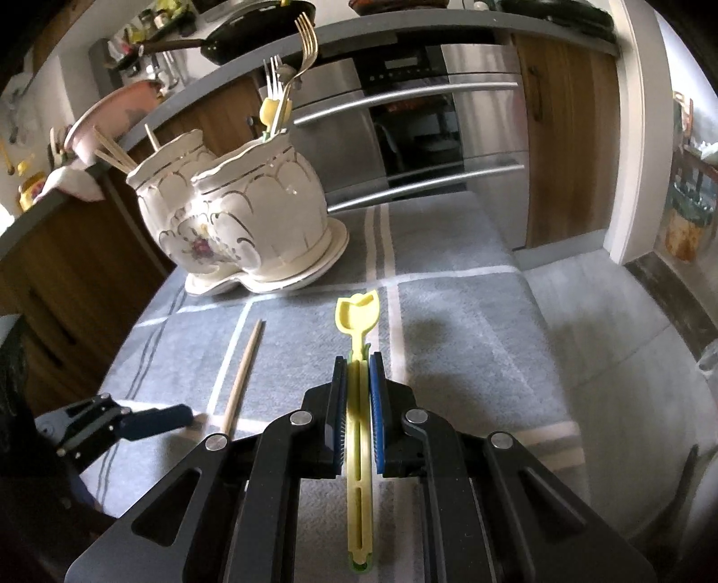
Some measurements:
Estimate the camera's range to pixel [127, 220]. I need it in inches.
Roughly 21.1 in from the viewpoint.
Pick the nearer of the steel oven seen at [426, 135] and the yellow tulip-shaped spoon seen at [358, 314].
Looks like the yellow tulip-shaped spoon.
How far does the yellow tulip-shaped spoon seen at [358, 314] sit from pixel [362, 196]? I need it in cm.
Just about 52.7 cm.
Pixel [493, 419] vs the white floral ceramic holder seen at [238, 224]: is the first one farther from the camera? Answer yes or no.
no
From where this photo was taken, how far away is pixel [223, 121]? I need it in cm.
45.3 cm or so.
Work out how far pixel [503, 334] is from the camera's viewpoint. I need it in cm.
Its depth is about 14.1 cm.
